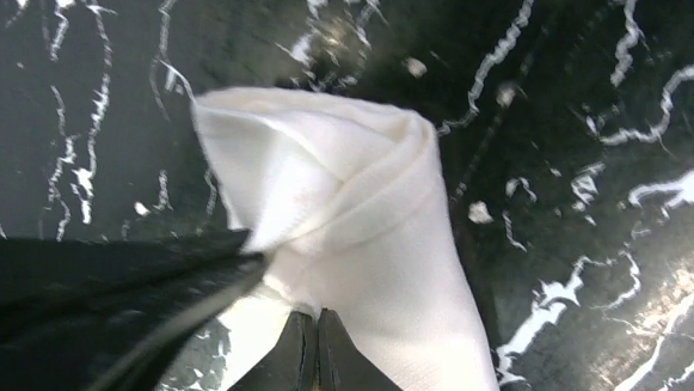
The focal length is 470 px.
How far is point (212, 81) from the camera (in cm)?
16.3
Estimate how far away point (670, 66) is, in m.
0.116
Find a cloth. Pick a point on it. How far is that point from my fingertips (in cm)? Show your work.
Where the fingertips would meet: at (316, 317), depth ≈ 14.9 cm
Cloth: at (335, 184), depth ≈ 12.7 cm
Forward = object depth - fingertip depth = 12.7 - 14.9 = -2.2 cm
Right of the fingertips ≈ 0.5 cm
Down from the fingertips ≈ -3.9 cm
Distance = sqrt(forward^2 + right^2 + down^2) = sqrt((-2.2)^2 + 0.5^2 + (-3.9)^2) = 4.5 cm
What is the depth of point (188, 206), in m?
0.189
